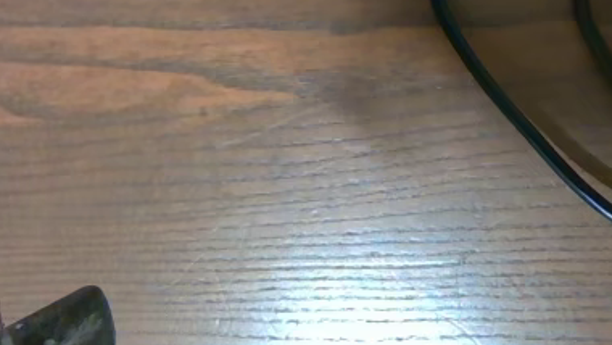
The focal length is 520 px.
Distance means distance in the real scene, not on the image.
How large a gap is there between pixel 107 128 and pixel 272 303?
87 mm

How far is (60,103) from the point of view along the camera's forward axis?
0.667 ft

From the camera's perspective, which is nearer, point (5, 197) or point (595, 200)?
point (595, 200)

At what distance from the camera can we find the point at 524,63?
151mm

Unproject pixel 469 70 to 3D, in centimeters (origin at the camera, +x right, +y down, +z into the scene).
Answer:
(5.0, -3.1, 15.4)

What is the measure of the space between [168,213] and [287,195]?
0.046 meters

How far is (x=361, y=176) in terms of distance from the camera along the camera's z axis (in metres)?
0.171

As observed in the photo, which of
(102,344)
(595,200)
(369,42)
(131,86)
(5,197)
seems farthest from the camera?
(5,197)

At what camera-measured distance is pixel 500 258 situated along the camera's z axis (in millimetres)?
160

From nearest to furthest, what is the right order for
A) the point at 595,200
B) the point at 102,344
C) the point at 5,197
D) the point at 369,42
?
1. the point at 102,344
2. the point at 595,200
3. the point at 369,42
4. the point at 5,197

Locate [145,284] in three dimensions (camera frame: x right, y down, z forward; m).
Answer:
(-0.058, 0.041, 0.202)

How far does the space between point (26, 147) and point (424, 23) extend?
0.510 feet

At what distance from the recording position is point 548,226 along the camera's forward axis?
155 mm

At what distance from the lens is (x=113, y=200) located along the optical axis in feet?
0.660

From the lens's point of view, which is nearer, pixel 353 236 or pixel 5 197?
pixel 353 236

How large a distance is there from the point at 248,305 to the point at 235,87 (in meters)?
0.076

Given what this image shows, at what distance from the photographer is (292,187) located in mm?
179

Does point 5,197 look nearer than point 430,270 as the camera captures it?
No

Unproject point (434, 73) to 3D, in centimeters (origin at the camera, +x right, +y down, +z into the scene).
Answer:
(4.0, -3.1, 16.0)

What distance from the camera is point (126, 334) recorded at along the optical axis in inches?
8.14

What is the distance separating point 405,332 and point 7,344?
0.124m

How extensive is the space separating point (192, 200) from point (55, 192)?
0.186ft

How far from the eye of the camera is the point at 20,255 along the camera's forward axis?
8.56 inches
